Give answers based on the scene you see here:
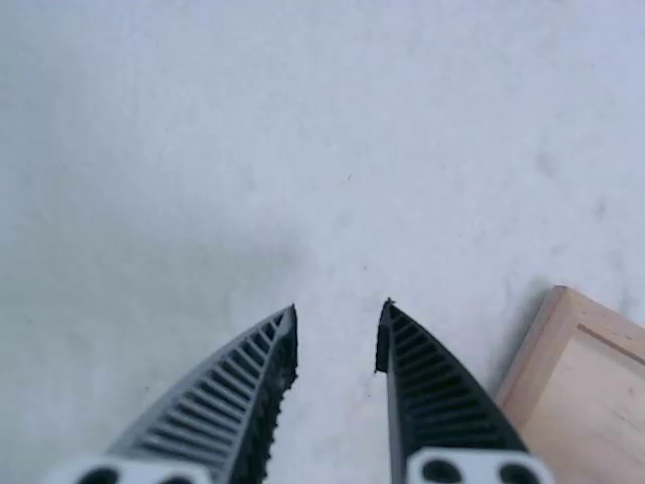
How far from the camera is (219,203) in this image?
0.150m

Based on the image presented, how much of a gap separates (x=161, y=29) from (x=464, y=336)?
142mm

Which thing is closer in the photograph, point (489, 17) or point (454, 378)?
point (454, 378)

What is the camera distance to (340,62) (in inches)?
6.03

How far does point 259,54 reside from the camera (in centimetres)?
15.2

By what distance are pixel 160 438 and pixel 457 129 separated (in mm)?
126

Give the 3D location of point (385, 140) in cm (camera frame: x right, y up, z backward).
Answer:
(2.4, 3.2, -15.2)

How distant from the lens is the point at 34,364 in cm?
14.7

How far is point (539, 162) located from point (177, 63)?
0.124m

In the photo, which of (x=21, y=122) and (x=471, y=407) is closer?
(x=471, y=407)

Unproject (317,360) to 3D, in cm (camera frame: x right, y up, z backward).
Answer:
(0.2, -4.1, -15.0)

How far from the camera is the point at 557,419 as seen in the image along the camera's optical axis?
15.0 centimetres

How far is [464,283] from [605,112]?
0.248 feet

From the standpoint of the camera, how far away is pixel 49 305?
5.81 inches

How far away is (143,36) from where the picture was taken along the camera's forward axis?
151 mm

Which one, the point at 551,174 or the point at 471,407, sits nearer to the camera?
the point at 471,407

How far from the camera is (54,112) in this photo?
149 millimetres

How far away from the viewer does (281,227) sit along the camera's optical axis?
0.493 ft

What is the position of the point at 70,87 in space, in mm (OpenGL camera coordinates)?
(-78, 48, -149)

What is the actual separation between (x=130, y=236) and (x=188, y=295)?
0.027 metres
